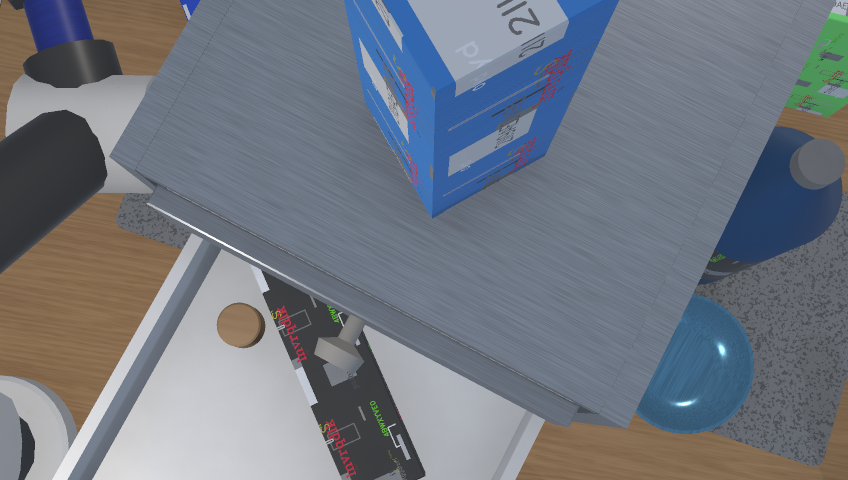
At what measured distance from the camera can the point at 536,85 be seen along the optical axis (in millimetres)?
372

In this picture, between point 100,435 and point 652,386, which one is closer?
point 100,435

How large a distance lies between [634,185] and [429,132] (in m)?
0.19

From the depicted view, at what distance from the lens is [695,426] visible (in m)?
0.92

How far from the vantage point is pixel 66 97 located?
2.771 feet

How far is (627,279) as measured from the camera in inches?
20.44

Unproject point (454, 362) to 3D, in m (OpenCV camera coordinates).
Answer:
(0.015, 0.062, 0.530)

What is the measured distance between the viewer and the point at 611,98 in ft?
1.75

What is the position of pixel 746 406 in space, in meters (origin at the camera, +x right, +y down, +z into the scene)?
(0.292, 0.151, 0.946)

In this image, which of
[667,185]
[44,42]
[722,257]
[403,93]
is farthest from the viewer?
[44,42]

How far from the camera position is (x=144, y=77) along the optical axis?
86.8 centimetres

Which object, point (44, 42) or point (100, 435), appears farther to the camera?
point (44, 42)

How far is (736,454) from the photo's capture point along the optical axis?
94.1cm

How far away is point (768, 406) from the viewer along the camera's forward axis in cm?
94.6

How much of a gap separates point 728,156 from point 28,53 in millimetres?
726

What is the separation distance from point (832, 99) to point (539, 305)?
0.55m

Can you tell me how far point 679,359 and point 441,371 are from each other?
0.35m
